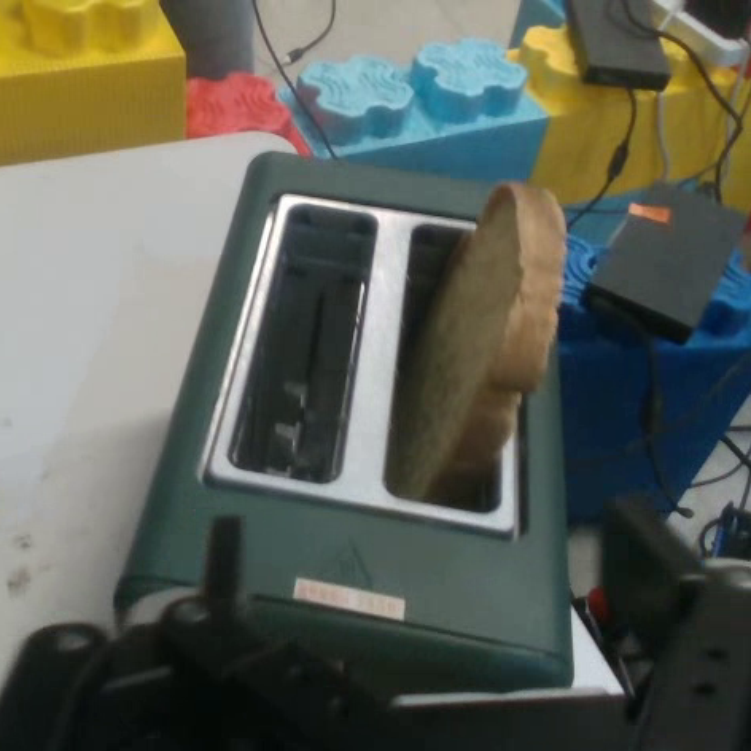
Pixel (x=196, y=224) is 0.000 meters above the table.
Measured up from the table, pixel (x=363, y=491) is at 0.158 meters.
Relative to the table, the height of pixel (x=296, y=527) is 0.158 meters.
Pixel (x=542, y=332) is 0.199 meters above the table.
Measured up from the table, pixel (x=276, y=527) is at 0.158 meters.
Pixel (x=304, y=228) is 0.146 meters above the table.
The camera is 0.390 meters above the table.
